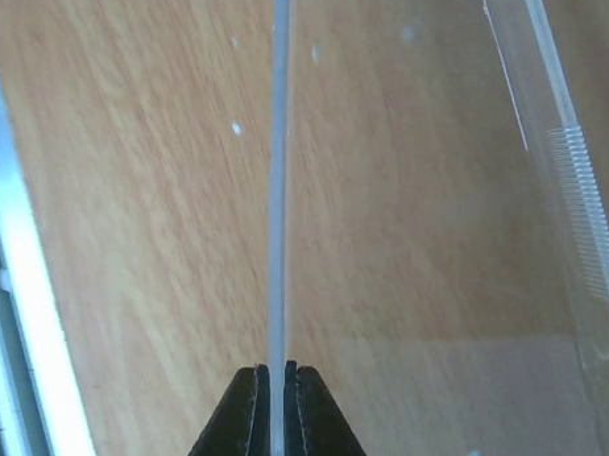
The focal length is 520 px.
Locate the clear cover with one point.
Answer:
(422, 228)

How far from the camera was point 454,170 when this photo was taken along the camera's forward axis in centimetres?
15.9

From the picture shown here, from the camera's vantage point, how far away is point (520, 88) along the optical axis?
0.16 metres

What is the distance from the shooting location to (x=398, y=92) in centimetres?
16.1

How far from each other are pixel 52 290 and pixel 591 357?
0.16 m

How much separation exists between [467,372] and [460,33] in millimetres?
103

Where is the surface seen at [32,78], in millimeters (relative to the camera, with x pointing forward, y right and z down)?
(153, -84, -46)

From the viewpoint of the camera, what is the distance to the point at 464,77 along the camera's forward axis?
0.16 m

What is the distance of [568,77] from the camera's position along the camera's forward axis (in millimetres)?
165

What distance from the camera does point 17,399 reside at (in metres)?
0.15

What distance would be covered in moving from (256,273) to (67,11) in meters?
0.10

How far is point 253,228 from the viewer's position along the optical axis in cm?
15.3

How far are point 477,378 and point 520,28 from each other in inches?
4.29

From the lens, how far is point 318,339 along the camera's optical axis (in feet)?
0.49

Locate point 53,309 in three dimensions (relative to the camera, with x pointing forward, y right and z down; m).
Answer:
(0.146, -0.073, 0.023)
